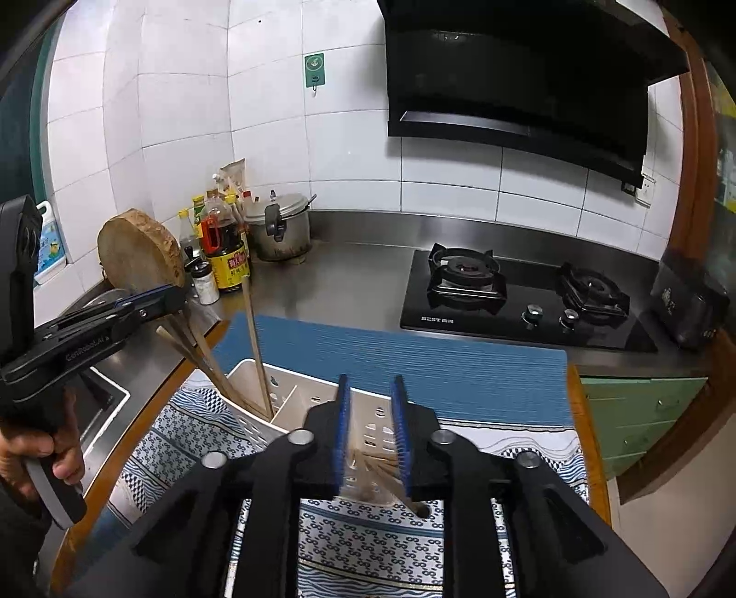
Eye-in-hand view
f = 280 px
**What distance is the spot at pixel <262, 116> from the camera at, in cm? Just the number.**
80.4

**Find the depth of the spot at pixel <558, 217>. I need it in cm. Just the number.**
78.1

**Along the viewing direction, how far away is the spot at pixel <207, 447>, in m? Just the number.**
0.332

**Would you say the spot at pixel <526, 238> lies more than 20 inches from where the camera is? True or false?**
true

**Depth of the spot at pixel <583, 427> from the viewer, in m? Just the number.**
0.331

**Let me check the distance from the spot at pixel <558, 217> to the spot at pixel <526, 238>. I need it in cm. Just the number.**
15.3

